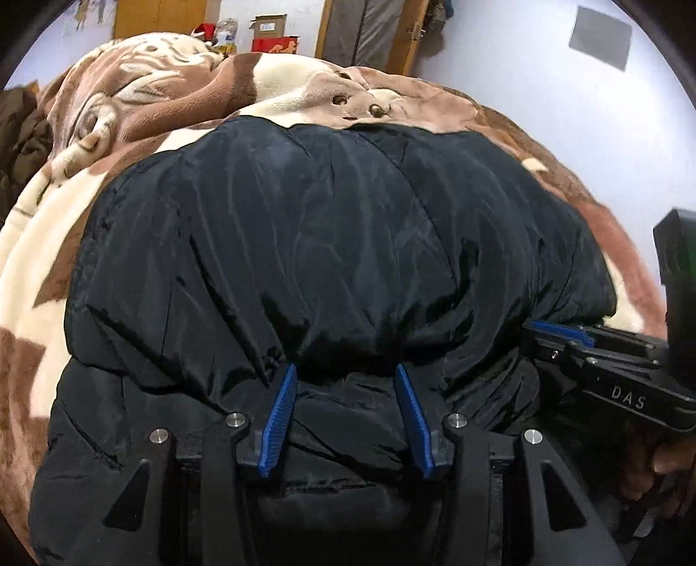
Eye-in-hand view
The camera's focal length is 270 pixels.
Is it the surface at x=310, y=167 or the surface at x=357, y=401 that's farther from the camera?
The surface at x=310, y=167
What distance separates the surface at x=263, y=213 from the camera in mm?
115 millimeters
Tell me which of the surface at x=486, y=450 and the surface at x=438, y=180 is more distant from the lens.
The surface at x=438, y=180
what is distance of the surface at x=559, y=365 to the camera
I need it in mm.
118 millimeters
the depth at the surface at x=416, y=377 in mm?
99 millimeters
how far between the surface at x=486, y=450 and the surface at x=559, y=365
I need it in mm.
107 millimeters
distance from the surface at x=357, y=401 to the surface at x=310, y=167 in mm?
119 millimeters
